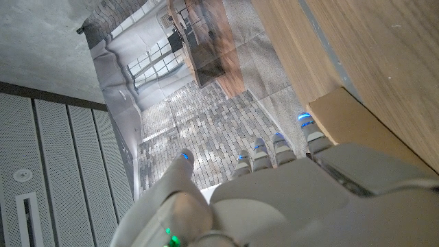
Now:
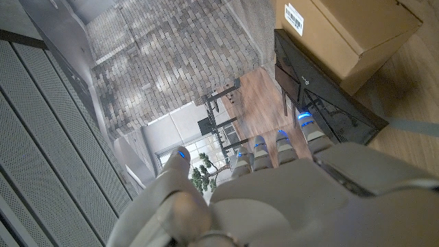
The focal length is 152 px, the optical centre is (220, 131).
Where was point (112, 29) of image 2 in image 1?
[160, 116]
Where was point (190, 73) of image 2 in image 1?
[220, 156]
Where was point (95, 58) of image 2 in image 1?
[143, 137]
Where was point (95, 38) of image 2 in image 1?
[146, 122]
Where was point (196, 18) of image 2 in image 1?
[229, 112]
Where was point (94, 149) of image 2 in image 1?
[127, 200]
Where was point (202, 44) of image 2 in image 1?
[233, 133]
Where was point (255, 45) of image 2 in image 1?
[286, 137]
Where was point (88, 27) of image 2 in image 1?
[143, 113]
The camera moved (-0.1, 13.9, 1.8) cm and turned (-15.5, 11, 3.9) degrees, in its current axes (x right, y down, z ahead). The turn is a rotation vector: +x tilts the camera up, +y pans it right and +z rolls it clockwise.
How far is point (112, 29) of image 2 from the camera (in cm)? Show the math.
Same point in image 1: (160, 116)
Lens distortion: small, but non-square pixels can throw off triangulation
Estimated depth ≈ 58.3 cm
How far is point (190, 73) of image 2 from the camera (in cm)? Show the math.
Same point in image 1: (220, 156)
Lens distortion: small, but non-square pixels can throw off triangulation
Estimated depth ≈ 59.2 cm
